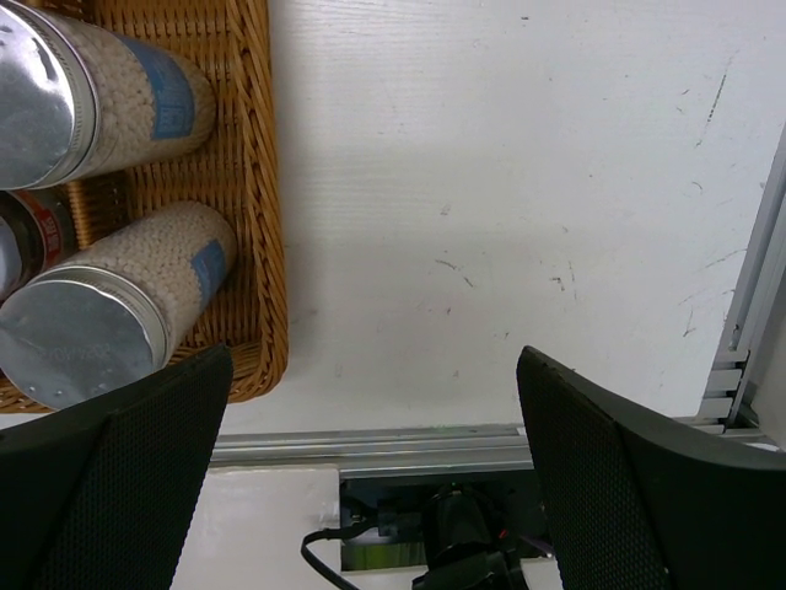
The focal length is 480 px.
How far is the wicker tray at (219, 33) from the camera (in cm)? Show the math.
Real size ≈ 10.7 cm
Edges: (72, 205), (276, 191)
Size in pixels = sqrt((276 - 72)^2 + (205 - 191)^2) = 204 px
Depth = focal length * real size / size in pixels = 480 * 10.7 / 204 = 25.2 cm
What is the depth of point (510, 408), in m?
0.398
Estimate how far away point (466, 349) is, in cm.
37.3
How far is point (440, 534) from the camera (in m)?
0.376
